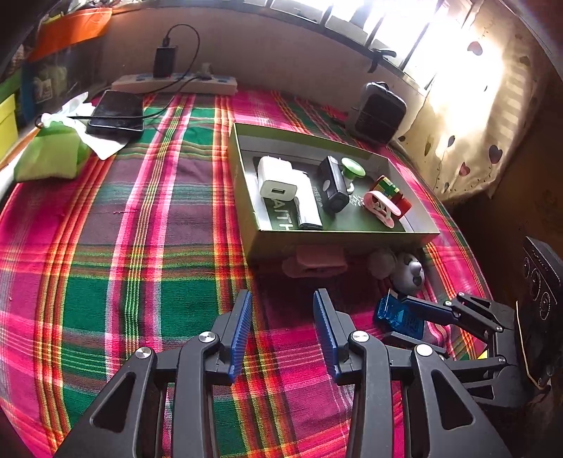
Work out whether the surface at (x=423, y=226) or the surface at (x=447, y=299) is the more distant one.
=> surface at (x=423, y=226)
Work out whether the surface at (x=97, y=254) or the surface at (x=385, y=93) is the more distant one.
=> surface at (x=385, y=93)
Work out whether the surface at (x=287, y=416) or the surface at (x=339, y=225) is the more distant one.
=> surface at (x=339, y=225)
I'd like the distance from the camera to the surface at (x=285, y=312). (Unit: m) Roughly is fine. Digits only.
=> 0.14
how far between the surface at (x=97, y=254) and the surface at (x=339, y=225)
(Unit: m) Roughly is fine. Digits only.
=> 0.21
